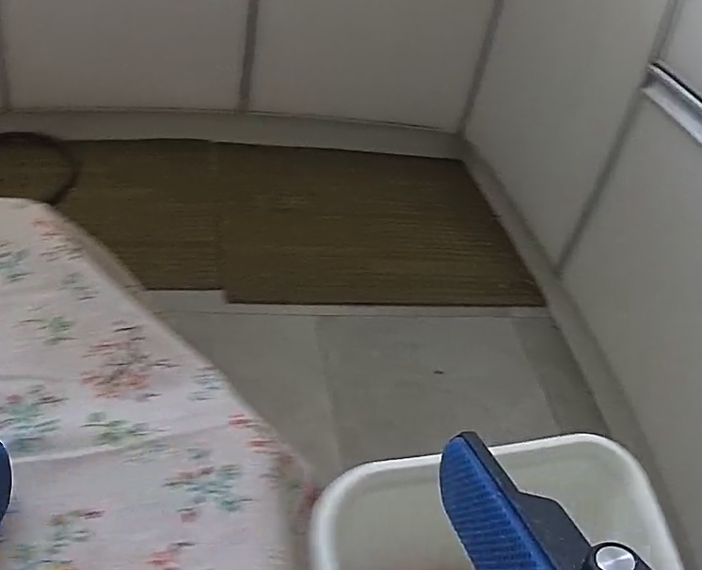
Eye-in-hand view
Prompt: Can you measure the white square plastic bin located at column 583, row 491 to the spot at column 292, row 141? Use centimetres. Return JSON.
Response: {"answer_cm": 79.1}

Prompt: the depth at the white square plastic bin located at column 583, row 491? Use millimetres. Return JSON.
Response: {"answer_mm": 354}

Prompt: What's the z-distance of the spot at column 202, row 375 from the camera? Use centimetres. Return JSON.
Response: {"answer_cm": 33.9}

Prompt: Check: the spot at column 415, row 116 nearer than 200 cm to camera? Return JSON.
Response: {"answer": true}

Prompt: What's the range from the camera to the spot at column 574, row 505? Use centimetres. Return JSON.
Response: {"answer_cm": 36.0}

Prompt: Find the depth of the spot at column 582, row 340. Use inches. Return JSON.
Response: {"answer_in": 29.9}

